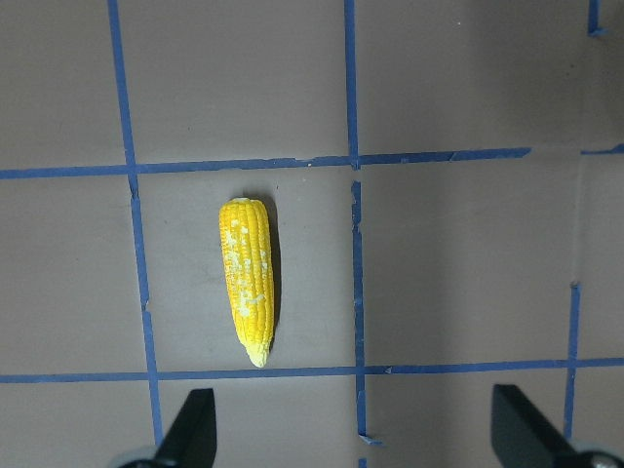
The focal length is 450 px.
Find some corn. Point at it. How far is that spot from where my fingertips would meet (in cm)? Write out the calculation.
Where the fingertips would meet: at (349, 397), depth ≈ 16.0 cm
Corn: at (244, 219), depth ≈ 44.4 cm
Ahead = object depth − fingertip depth = 44.4 − 16.0 = 28.4 cm
Right of the fingertips ≈ -8.2 cm
Down from the fingertips ≈ -7.3 cm
Straight-line distance = √(ahead² + right² + down²) = √(28.4² + (-8.2)² + (-7.3)²) = 30.4 cm
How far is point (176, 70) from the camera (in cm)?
46.6
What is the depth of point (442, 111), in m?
0.468
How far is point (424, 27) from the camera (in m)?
0.454
